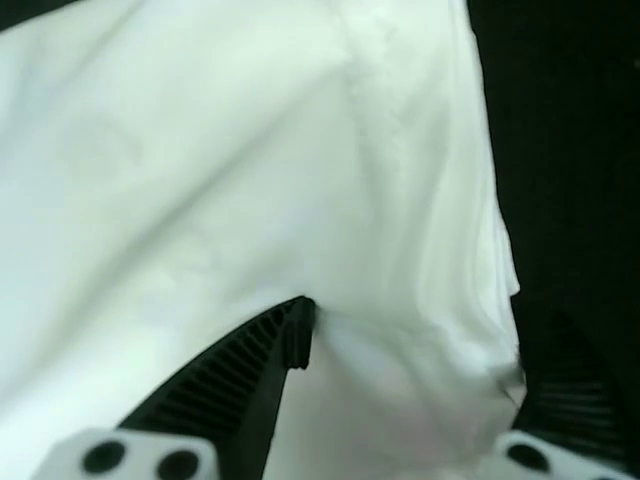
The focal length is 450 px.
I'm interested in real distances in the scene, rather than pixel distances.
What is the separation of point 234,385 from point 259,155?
2.59 inches

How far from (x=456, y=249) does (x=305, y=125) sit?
58 millimetres

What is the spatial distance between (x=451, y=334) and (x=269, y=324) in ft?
0.18

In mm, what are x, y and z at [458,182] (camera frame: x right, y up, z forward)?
(43, 15, 136)

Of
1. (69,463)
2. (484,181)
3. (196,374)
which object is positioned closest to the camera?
(69,463)

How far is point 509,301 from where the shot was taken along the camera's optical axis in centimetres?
13.5

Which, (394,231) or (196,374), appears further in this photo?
(394,231)

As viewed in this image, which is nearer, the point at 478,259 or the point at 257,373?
the point at 257,373

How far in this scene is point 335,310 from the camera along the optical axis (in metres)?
0.14

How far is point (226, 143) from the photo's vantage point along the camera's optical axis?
134 mm

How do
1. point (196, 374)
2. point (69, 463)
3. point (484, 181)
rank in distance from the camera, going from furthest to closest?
point (484, 181)
point (196, 374)
point (69, 463)

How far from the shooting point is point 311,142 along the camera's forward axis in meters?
0.14

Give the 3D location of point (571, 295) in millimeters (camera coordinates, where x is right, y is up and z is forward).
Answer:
(76, -19, 135)

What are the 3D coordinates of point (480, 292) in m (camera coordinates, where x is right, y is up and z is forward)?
(0.049, -0.018, 0.135)

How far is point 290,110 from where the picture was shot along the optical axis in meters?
0.13

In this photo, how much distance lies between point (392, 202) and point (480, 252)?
3.0 centimetres

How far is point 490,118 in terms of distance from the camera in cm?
13.3

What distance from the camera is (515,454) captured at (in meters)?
0.08

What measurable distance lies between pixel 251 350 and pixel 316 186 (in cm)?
5.1

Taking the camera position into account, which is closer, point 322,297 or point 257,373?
point 257,373

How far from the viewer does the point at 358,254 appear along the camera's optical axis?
139 millimetres

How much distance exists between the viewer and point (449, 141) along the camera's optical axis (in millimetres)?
134
